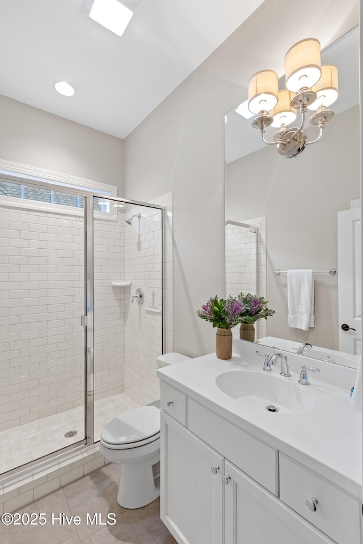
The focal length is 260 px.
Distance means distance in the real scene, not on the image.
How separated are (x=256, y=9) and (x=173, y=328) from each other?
2.14m

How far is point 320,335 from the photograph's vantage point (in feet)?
3.89

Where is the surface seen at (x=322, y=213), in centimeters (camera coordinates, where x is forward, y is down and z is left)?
(117, -26, -63)

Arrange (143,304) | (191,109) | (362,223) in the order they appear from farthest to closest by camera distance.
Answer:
(143,304)
(191,109)
(362,223)

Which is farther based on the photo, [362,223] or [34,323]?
[34,323]

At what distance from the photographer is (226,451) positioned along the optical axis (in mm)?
917

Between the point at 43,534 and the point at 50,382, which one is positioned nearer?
the point at 43,534

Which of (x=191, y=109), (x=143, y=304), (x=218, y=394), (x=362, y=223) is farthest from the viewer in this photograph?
(x=143, y=304)

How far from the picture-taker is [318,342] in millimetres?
1195

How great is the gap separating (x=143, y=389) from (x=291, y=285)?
1.73 meters

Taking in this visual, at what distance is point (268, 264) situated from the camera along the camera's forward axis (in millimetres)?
1403

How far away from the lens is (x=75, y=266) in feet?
6.86

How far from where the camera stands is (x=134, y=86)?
2.13m

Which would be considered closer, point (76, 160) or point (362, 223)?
point (362, 223)

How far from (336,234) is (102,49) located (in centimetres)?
192

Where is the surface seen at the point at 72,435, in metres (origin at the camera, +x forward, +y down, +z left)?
(1.98, 1.24, 0.83)

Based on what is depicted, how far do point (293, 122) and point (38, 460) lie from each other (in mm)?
2515

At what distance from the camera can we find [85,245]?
2.01 m

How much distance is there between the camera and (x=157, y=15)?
5.06ft

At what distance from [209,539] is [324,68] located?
78.4 inches

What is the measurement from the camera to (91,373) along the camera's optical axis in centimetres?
202

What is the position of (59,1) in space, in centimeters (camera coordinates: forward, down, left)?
(146, -151, 68)

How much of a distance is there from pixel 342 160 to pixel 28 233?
2141 mm
